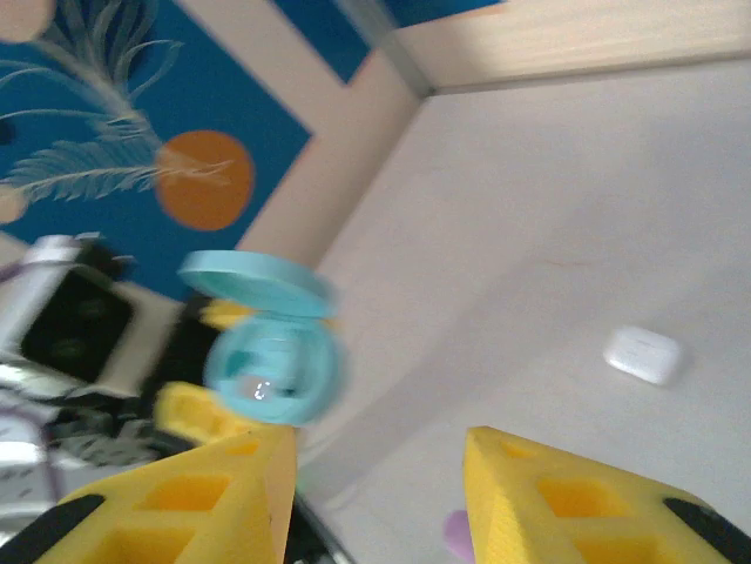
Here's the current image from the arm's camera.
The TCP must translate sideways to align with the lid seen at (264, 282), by 3.9 centimetres left.
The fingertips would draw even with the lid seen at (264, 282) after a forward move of 7.2 centimetres.
